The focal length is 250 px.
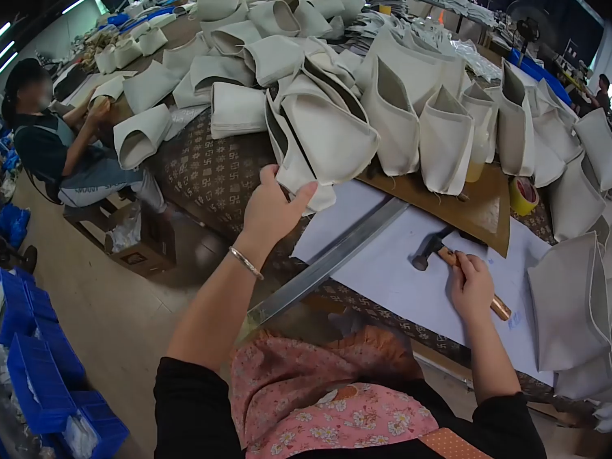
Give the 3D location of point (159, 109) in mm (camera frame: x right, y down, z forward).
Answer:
(-422, -356, 579)

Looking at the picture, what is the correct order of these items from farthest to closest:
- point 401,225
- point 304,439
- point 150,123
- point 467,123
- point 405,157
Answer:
point 150,123 → point 401,225 → point 405,157 → point 467,123 → point 304,439

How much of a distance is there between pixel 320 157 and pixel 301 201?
0.365 ft

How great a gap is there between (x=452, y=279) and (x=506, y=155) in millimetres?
365

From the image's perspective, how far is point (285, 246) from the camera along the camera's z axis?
1.560 ft

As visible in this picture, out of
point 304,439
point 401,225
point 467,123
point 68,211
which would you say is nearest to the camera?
point 304,439

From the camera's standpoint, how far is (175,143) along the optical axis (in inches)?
23.79

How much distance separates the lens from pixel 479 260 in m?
0.383

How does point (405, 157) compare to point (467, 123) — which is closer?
point (467, 123)

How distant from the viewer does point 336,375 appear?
545mm

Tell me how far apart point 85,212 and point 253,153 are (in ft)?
3.560

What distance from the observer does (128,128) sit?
1.779 feet

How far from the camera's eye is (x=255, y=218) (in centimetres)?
32.8

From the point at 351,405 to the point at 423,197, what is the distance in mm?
395

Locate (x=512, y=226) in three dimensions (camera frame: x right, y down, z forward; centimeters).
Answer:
(51.0, -0.9, 45.6)

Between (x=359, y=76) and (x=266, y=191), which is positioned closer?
(x=266, y=191)

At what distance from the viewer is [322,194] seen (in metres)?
0.460

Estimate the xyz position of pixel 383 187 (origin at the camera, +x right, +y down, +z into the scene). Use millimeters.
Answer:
(156, -84, 476)

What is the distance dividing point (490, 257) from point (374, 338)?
354 mm

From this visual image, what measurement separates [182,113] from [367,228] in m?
0.652

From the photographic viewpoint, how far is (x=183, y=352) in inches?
10.36

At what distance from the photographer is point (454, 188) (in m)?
0.403

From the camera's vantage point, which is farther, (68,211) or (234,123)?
(68,211)
